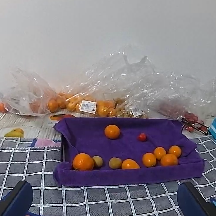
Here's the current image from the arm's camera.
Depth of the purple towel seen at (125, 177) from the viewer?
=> 34.0 centimeters
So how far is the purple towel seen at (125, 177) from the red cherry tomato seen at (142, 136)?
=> 16.3 centimeters
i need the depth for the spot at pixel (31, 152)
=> 39.4 centimeters
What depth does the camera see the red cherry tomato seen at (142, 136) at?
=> 47.9 centimeters
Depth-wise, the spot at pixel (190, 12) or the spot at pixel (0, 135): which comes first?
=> the spot at pixel (0, 135)
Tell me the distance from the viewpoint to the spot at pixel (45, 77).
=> 63.0 centimeters
